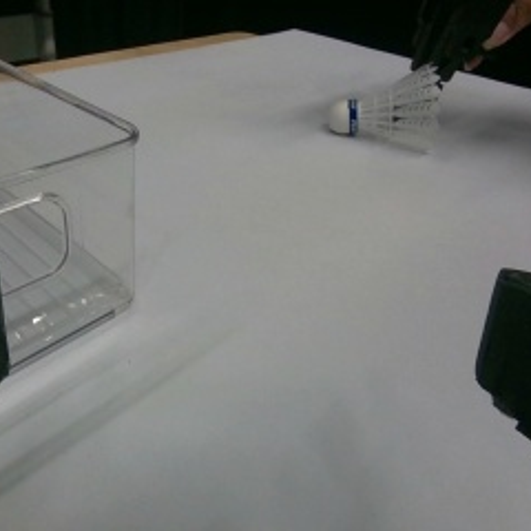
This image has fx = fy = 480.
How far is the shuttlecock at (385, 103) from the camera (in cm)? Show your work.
True span ≈ 6.6 cm
Opposite edges: (346, 99), (436, 110)
Apparent span = sqrt((436 - 346)^2 + (110 - 99)^2) = 91 px
Distance from the camera = focal length * true span / apparent span = 480 * 6.6 / 91 = 34.8 cm
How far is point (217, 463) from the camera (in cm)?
15.7
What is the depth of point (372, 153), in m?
0.362
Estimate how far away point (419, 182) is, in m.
0.330
